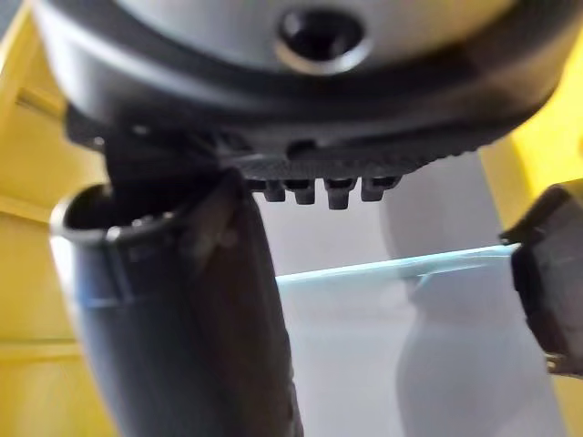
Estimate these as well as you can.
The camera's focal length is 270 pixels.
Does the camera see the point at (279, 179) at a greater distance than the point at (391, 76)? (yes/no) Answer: yes
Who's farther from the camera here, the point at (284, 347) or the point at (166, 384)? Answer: the point at (284, 347)
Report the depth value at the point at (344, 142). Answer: 0.069 m
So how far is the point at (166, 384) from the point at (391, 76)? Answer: 0.092 m
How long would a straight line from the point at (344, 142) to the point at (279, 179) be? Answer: 0.040 m
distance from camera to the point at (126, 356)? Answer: 0.062 m
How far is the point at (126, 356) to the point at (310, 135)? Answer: 0.066 m
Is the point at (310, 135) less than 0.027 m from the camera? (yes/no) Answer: no
